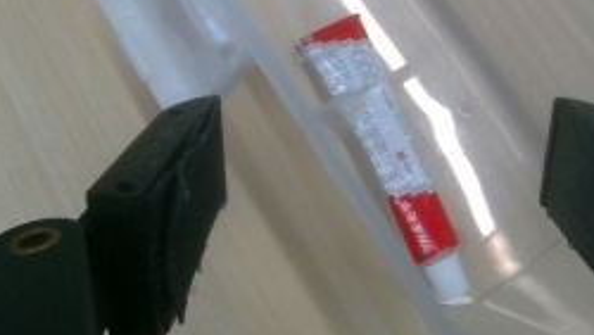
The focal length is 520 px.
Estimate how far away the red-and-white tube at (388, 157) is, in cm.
21.8
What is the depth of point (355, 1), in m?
0.253
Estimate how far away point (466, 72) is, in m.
0.247
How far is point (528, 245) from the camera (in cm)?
23.1
